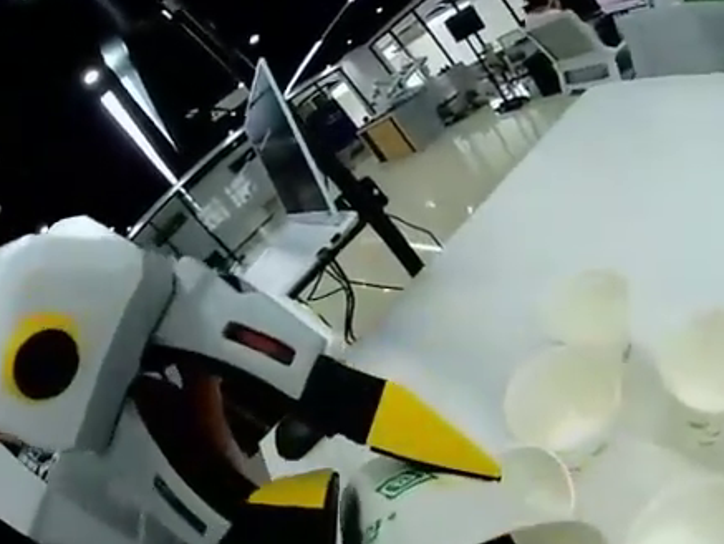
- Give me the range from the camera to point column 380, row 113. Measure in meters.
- That's 4.36 m.
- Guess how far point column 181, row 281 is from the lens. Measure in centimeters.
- 12 cm, roughly.
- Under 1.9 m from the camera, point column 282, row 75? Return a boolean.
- false
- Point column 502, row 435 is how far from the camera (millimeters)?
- It's about 251 mm away.
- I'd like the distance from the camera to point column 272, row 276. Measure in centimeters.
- 51 cm or so.
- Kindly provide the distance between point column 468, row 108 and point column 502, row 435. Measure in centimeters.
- About 481 cm, straight-line.
